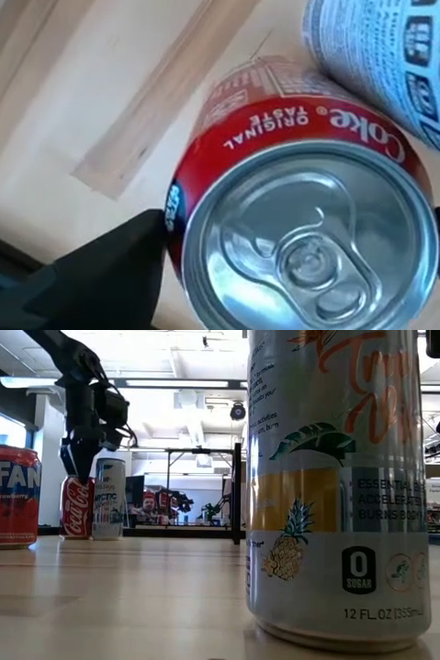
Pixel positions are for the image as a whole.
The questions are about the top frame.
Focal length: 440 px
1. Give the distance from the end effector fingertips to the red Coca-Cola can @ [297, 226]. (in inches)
~0.8 inches
